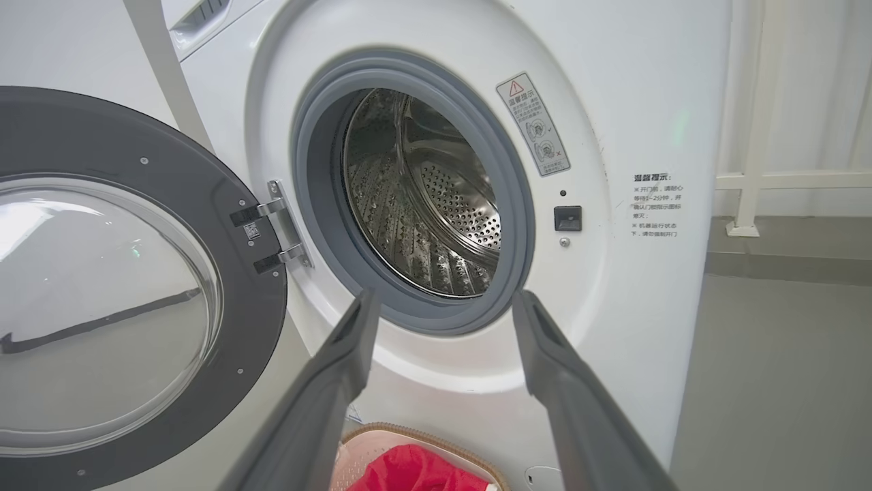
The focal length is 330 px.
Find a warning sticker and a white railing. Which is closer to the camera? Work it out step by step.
Warning sticker: pixel (533, 123), depth ~ 25.4 cm
White railing: pixel (756, 178), depth ~ 75.9 cm
Compare the depths: 25.4 < 75.9
Closer: warning sticker
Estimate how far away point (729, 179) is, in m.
0.789
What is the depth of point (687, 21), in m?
0.177
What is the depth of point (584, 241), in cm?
27.4
